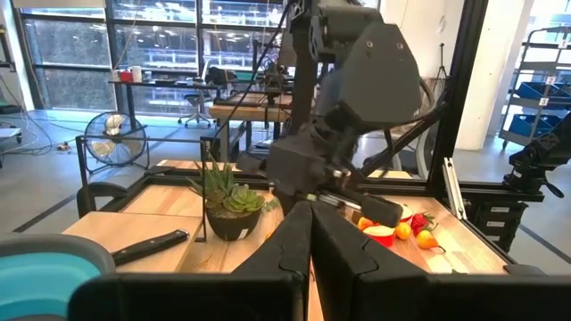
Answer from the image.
How far is the surface at (281, 257) from me, looking through this camera? Reply in plain English.

I'd estimate 0.063m.

please estimate depth for the surface at (178, 167)
Reply in plain English.

I'd say 0.813m.

What depth does the camera see the surface at (308, 133) at? Reply in plain English.

0.304m or so.

